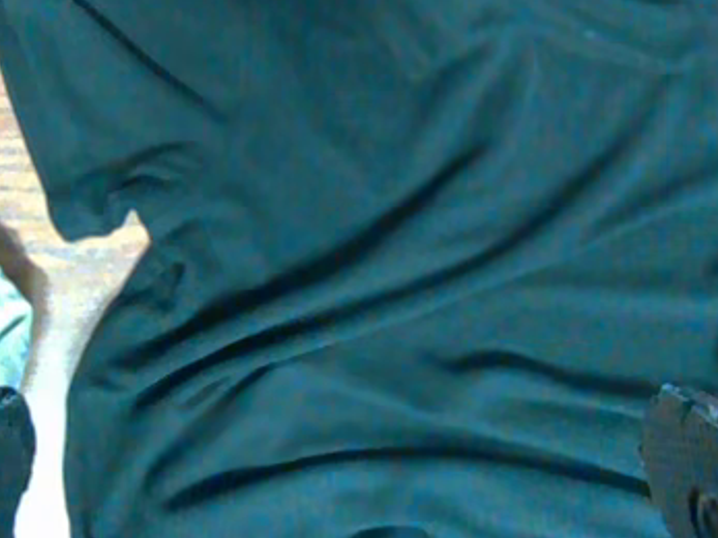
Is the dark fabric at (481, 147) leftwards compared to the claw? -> No
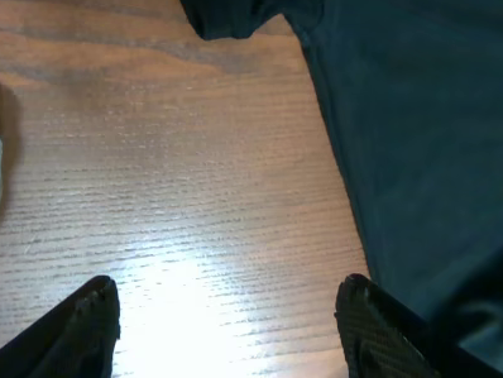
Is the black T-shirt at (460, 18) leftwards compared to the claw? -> No
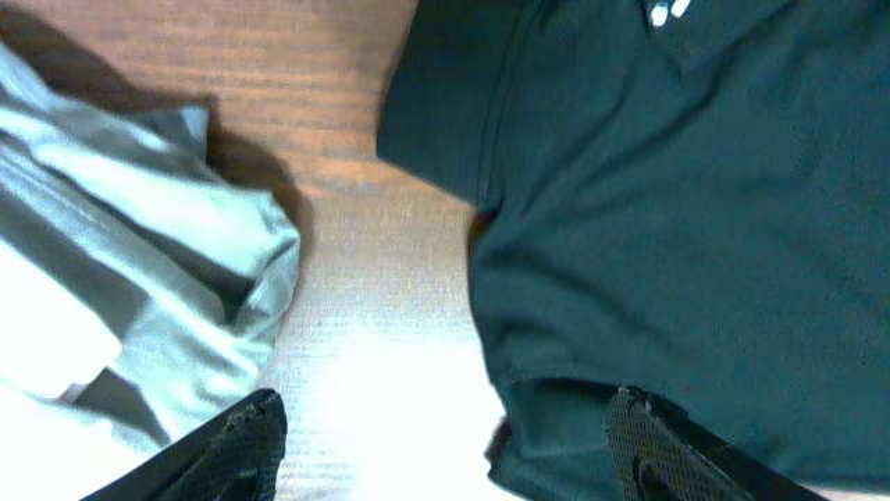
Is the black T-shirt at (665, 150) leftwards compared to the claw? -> No
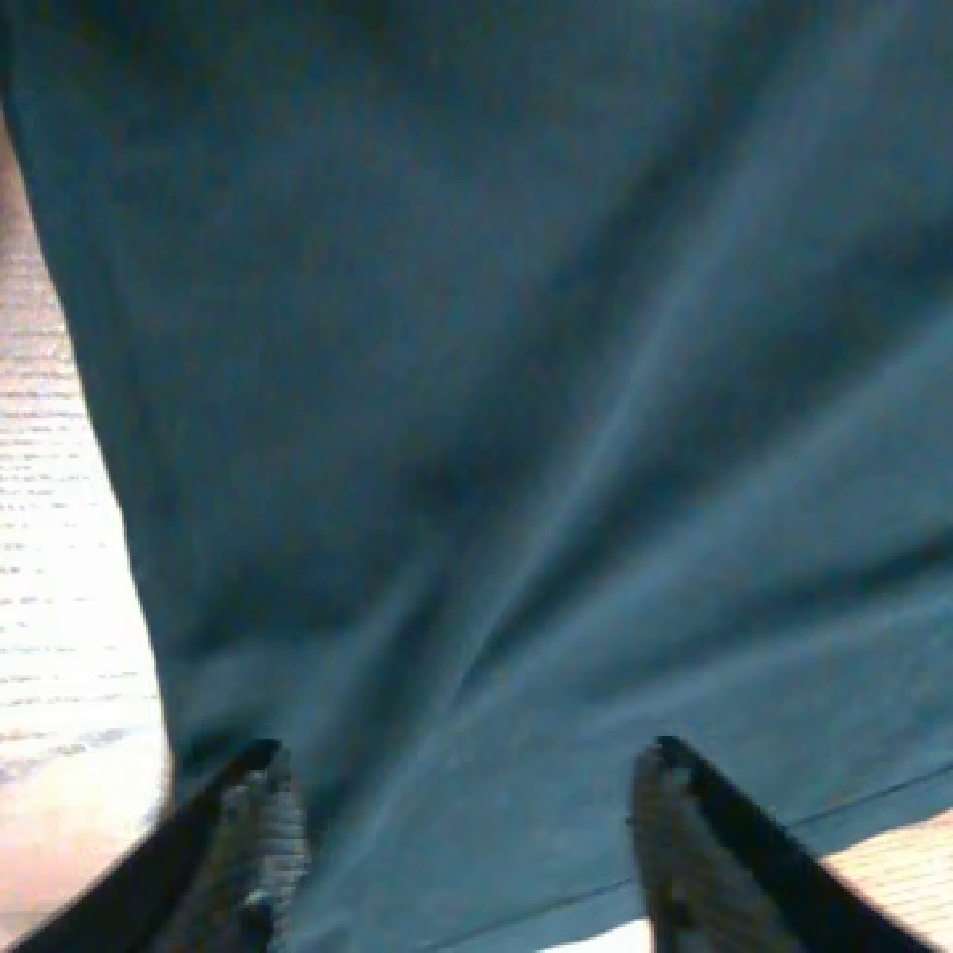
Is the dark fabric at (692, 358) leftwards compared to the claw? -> No
